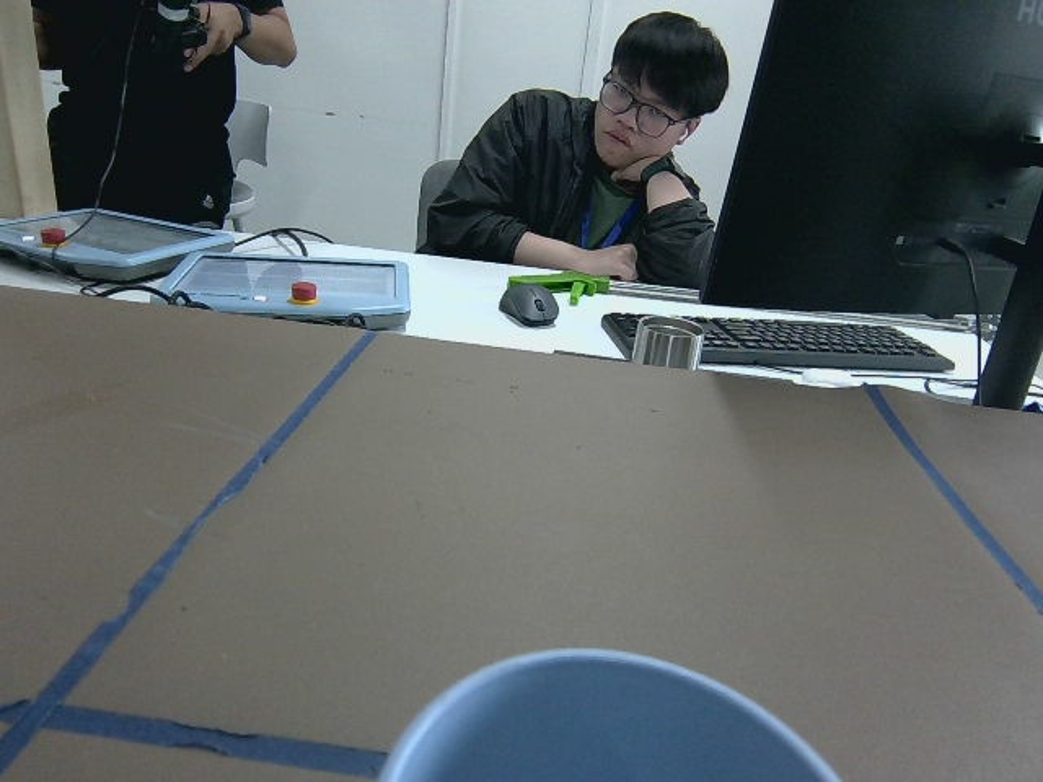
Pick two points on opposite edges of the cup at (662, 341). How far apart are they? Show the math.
True span ≈ 5.4 cm
Endpoints: (636, 337), (700, 347)
Span in the image = √((700 - 636)² + (347 - 337)²) = 65 px
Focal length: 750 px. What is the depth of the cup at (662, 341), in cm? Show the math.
Distance from the camera = focal length × true span / span in the image = 750 × 5.4 / 65 = 62.3 cm
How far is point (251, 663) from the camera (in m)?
0.28
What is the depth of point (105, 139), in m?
1.47
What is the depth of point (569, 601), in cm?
33.2
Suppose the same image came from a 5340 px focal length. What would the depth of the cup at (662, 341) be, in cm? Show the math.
Distance from the camera = focal length × true span / span in the image = 5340 × 5.4 / 65 = 443.6 cm
